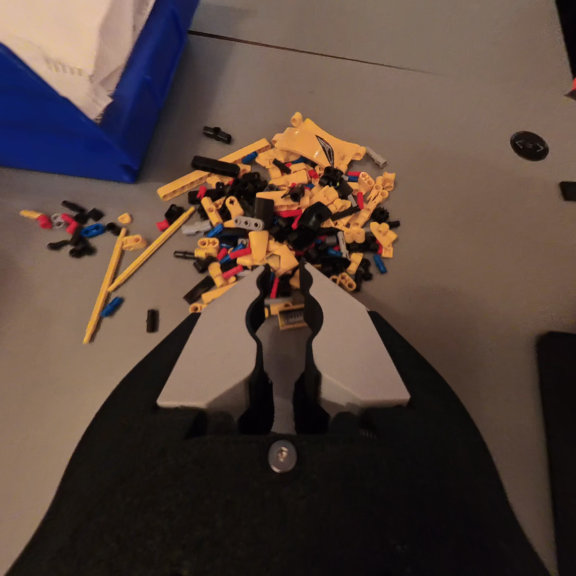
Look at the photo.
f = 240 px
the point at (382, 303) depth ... 0.181 metres
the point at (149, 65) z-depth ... 0.175 metres
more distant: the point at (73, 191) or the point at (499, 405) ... The point at (73, 191)
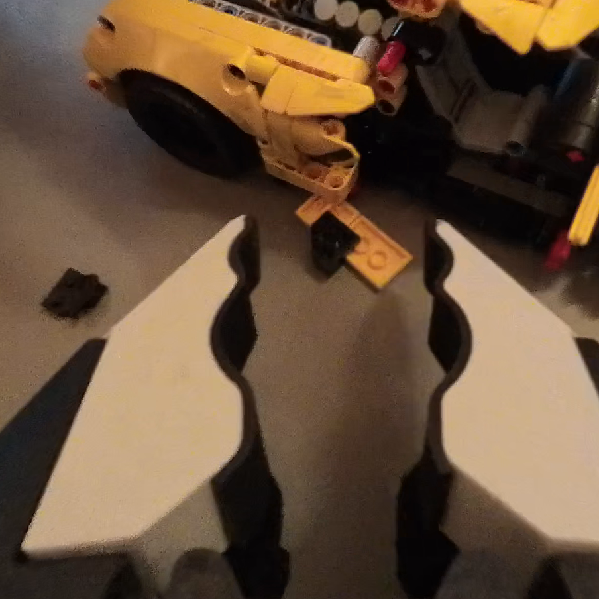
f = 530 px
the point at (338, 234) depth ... 0.178 metres
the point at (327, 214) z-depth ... 0.181 metres
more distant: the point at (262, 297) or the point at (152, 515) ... The point at (262, 297)
